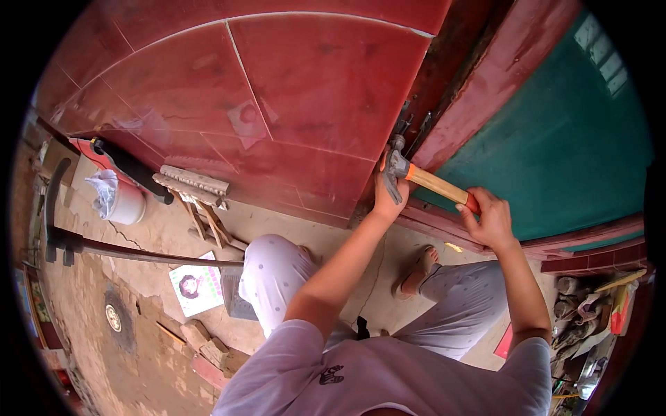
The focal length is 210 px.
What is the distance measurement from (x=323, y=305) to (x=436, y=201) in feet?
1.373

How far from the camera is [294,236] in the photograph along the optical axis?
85.6 centimetres

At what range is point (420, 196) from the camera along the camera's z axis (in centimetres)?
55.3

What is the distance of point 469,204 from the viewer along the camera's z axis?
12.27 inches

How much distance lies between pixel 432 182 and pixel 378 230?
0.133 m

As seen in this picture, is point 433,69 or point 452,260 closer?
point 433,69

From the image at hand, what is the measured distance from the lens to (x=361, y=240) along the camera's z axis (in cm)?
38.1

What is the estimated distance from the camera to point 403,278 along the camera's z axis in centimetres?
80.7

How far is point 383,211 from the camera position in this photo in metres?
0.389

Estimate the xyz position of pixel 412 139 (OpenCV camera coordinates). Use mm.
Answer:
(144, -140, 361)

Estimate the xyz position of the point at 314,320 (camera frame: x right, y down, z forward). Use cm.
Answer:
(-3.6, 18.4, 33.9)

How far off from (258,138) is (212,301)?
0.724 meters

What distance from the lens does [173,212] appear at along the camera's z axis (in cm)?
85.7

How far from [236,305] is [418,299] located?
766 mm

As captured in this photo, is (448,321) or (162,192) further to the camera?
(162,192)

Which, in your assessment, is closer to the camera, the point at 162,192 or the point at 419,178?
the point at 419,178

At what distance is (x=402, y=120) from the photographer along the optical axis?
0.321 meters

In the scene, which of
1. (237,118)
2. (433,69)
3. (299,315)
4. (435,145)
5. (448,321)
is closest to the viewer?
(433,69)

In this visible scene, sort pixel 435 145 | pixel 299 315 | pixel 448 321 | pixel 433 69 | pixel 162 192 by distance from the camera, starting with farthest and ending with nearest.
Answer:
1. pixel 162 192
2. pixel 448 321
3. pixel 299 315
4. pixel 435 145
5. pixel 433 69

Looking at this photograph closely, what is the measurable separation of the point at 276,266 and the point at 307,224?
51.9 cm

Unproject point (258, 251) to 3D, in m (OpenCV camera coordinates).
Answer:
(-0.140, 0.067, 0.370)

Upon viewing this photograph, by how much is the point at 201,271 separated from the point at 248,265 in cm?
65.5

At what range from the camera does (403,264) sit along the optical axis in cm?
83.1
